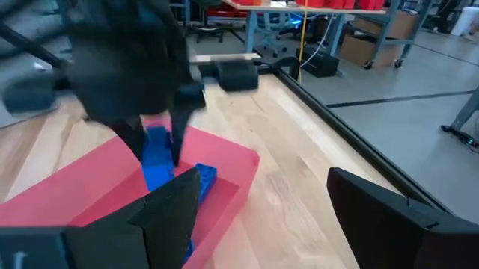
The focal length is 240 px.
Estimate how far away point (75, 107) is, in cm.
48.6
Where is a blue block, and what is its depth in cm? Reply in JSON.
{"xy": [157, 161], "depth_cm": 21.6}
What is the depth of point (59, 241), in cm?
3.5
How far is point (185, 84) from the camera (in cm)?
18.6
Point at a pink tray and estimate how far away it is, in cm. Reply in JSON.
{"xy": [99, 184], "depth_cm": 30.9}
